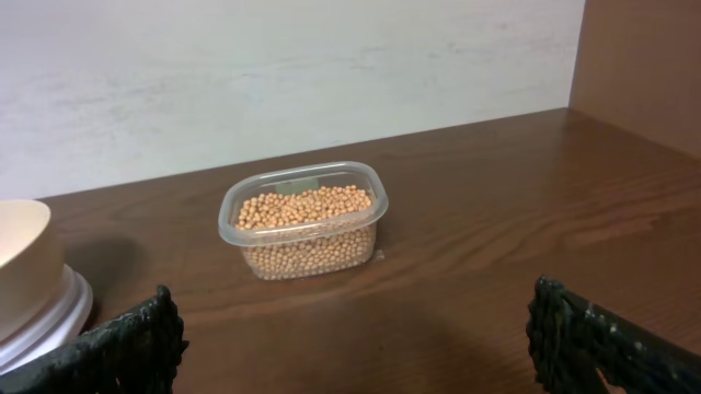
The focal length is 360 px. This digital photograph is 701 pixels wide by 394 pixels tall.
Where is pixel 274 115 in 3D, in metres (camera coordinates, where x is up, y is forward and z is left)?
(0.130, 0.579, 0.118)

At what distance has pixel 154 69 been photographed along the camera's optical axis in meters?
0.51

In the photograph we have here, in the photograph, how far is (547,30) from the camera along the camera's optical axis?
606 millimetres

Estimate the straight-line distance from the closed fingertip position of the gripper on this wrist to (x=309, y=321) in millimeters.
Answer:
224

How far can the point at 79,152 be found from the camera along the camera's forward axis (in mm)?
544

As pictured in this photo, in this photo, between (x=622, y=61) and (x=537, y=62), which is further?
(x=537, y=62)

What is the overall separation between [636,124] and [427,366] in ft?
1.81

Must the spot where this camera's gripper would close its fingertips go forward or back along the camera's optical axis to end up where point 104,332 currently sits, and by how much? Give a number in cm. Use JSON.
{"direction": "back", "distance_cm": 2.1}

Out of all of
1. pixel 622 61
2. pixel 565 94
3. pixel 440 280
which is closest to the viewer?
pixel 440 280

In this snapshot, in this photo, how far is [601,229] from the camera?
36.1 cm

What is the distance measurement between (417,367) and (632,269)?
0.22 meters

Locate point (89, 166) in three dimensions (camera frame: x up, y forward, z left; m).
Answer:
(0.044, 0.556, 0.407)

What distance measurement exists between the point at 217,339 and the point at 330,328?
3.78 inches

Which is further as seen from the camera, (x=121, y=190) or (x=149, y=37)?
(x=121, y=190)

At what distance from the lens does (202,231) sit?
0.44 meters

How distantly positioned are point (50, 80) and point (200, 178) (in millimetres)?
237

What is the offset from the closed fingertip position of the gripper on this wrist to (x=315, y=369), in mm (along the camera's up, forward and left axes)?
(-96, 170, 23)

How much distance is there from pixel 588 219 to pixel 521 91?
0.35 meters

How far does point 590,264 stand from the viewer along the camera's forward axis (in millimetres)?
321

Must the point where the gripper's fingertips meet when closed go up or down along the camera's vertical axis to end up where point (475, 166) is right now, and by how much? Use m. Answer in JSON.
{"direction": "up", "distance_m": 0.075}

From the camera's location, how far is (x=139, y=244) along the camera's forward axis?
43.4cm

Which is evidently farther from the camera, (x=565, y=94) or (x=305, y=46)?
(x=565, y=94)

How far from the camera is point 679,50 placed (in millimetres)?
481

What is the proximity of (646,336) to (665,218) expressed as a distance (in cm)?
40.6

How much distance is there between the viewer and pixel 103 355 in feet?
0.23

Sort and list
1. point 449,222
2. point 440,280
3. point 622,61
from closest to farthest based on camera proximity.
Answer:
point 440,280
point 449,222
point 622,61

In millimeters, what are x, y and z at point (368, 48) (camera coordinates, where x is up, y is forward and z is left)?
(231, 559, -34)
